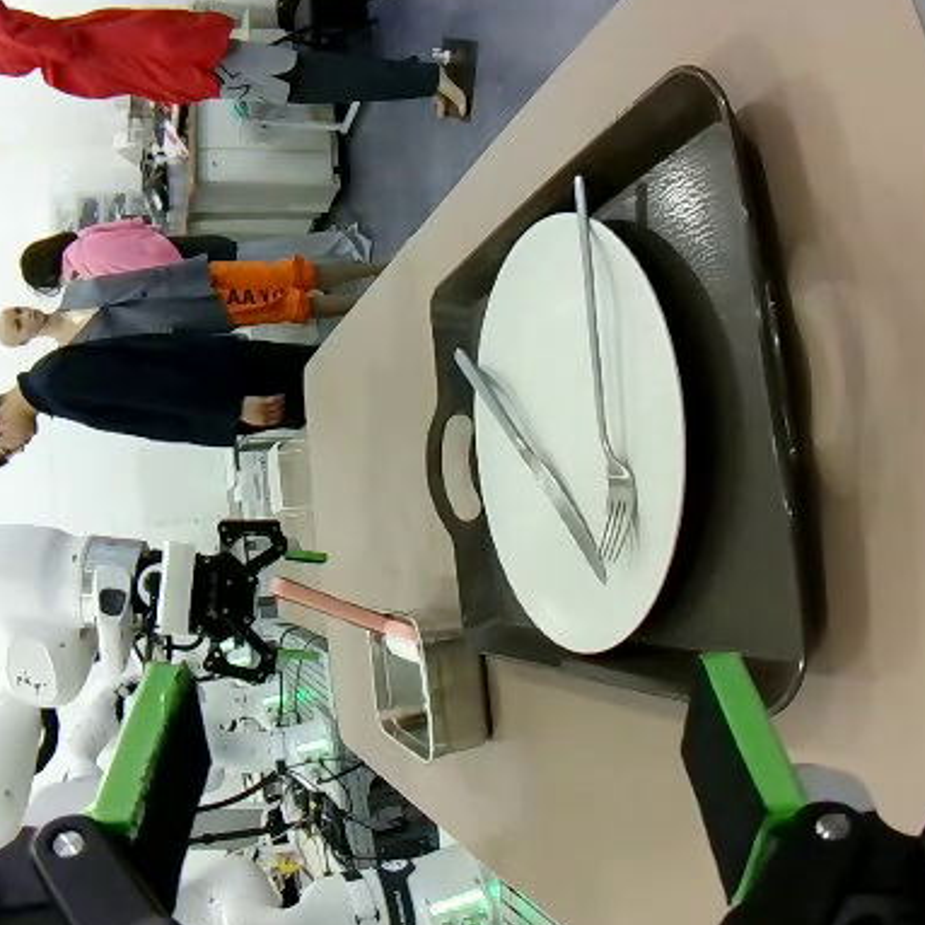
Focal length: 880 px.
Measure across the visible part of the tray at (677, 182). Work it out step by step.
True span ≈ 29.7 cm
Edges: (579, 156), (645, 688)
Span in the image = √((645 - 579)² + (688 - 156)²) = 536 px
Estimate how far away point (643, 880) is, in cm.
48.8
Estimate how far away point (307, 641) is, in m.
2.532
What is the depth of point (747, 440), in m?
0.388
